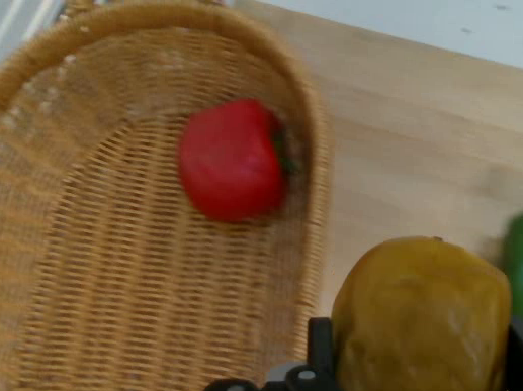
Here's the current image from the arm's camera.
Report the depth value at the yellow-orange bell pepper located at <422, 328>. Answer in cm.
Its depth is about 15.6 centimetres.
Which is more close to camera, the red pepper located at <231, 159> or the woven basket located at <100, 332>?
the red pepper
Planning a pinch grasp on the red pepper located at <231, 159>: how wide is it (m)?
Around 0.071 metres across.
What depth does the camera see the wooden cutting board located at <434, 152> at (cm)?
40.0 centimetres, roughly.
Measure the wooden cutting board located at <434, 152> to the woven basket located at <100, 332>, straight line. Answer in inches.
That's roughly 9.9 inches.
